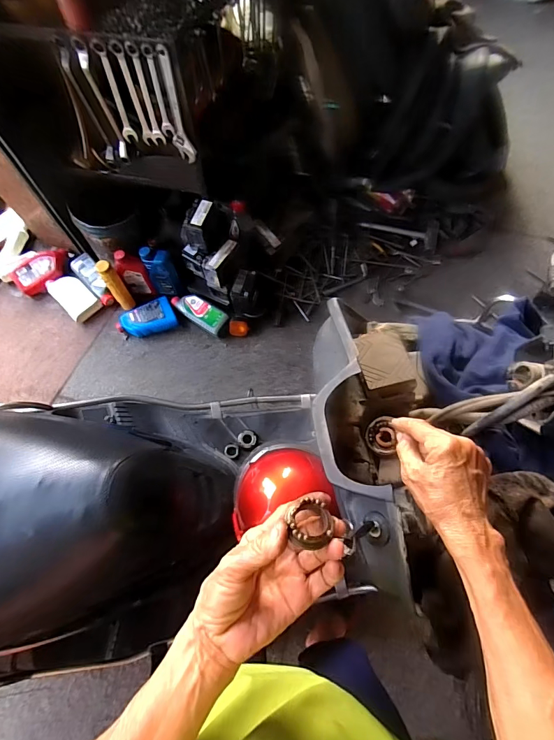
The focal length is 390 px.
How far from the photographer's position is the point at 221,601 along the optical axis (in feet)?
0.974

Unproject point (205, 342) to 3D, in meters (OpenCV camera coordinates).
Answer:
(-0.268, -0.102, 1.462)

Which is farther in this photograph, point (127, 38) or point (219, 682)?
point (127, 38)

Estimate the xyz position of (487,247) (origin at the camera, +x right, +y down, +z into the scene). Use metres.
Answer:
(0.842, -0.489, 1.561)

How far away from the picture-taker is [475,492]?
36.5 cm

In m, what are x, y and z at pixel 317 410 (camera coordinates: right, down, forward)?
(0.046, 0.047, 0.446)

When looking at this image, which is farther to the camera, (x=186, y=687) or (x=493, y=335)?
(x=493, y=335)

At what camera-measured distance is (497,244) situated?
155.9cm

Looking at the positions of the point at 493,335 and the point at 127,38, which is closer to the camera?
the point at 493,335

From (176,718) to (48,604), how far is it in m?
0.438

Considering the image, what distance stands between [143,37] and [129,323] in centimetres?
83.7

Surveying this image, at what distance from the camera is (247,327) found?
4.715 feet

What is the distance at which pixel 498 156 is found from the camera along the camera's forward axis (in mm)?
1510

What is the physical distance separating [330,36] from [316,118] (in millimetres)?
229

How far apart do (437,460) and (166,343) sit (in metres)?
1.252

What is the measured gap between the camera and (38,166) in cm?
122.2

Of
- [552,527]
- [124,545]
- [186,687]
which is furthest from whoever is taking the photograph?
[124,545]

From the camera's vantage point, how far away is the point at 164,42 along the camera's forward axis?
878 mm

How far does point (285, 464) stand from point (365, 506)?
392 millimetres

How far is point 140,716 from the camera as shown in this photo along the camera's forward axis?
28.5 cm

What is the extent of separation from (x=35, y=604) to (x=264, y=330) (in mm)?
1083

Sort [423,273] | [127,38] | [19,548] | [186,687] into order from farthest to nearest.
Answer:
1. [423,273]
2. [127,38]
3. [19,548]
4. [186,687]

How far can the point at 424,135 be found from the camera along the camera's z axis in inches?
58.80
